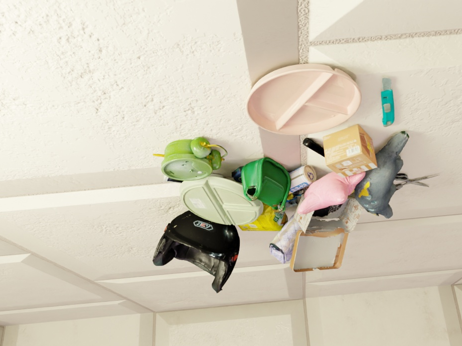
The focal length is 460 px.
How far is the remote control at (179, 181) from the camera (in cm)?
119.5
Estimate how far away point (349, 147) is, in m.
1.03
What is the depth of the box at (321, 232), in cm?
133.6
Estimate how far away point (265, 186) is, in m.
1.12
